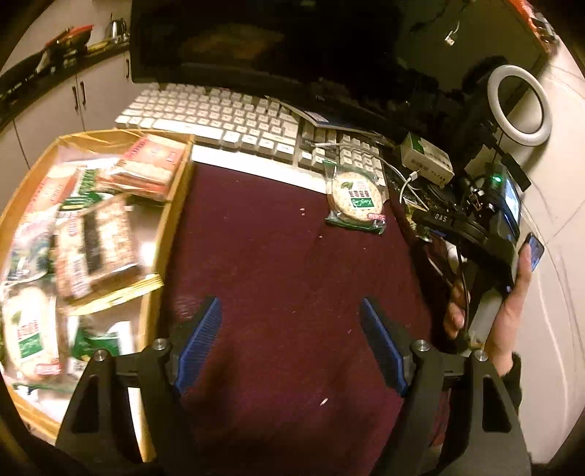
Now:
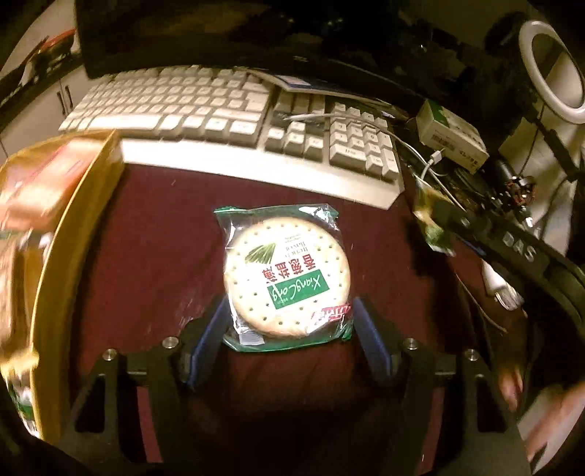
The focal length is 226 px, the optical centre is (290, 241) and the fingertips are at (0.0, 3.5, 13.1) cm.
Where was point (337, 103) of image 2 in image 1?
[344, 135]
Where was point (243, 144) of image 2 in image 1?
[283, 160]
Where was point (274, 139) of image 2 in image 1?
[306, 159]
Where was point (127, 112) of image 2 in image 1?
[189, 121]
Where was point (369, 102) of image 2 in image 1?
[367, 134]
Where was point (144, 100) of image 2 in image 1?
[202, 113]
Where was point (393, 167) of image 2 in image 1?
[382, 183]
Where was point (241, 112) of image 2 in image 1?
[281, 137]
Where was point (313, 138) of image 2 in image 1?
[329, 160]
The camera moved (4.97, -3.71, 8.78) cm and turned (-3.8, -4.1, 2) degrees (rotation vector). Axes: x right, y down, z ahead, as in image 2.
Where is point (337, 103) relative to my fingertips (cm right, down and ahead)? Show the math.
Match in image 1: (344, 135)
Lens distortion: too large to triangulate
Depth by eye ≈ 21.6 cm
Right of the camera ≈ 5.3 cm
Down from the camera ≈ -15.5 cm
From the fingertips = (right, down, depth) − fingertips = (5.3, -15.5, 21.6) − (0.0, 3.5, 13.1) = (5.3, -19.0, 8.5) cm
Between the fingers? no
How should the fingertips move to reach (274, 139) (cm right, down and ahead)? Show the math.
Match in image 1: (306, 159)
Lens distortion: small
With the camera's turn undone = (306, 159) rotated by (3.8, 4.1, -2) degrees = (320, 140)
Shift in x = 320 − 274 = 46 px
Pixels from centre = 320 − 290 = 30 px
Depth = (focal length × move right − pixels from centre × move ahead) ÷ shift = (226 × 4.97 − 30 × 8.78) ÷ 46 = (1123.22 − 263.4) ÷ 46 = 859.82 ÷ 46 = 18.7 cm
Right of the camera ≈ -1.4 cm
Down from the camera ≈ -9.0 cm
From the fingertips = (right, down, depth) − fingertips = (-1.4, -9.0, 18.7) − (0.0, 3.5, 13.1) = (-1.4, -12.5, 5.6) cm
Between the fingers? no
